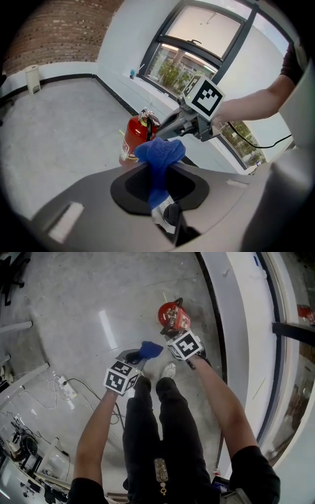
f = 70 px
<question>how far is the crumpled blue terry cloth located at x=160, y=152 from the point at x=139, y=71 in real life
(A) 0.625 m
(B) 1.221 m</question>
<answer>B</answer>
<question>Does the camera see the point at x=161, y=152 from a shorter distance than the point at x=151, y=80?
(A) No
(B) Yes</question>
<answer>B</answer>
<question>Need the closer of the crumpled blue terry cloth located at x=160, y=152 and the point at x=134, y=83 to the camera.
(A) the point at x=134, y=83
(B) the crumpled blue terry cloth located at x=160, y=152</question>
<answer>B</answer>
<question>How far off is the point at x=170, y=124 from whoever took this picture?
(A) 0.093 m
(B) 0.178 m</question>
<answer>B</answer>
<question>Which object lies further away from the lens, the point at x=195, y=138 or the point at x=159, y=73?
(A) the point at x=159, y=73
(B) the point at x=195, y=138</question>
<answer>A</answer>
<question>If you measured straight from the point at x=161, y=152 to the point at x=195, y=138 with a ruler, what would you get?
(A) 0.642 m
(B) 0.431 m</question>
<answer>A</answer>
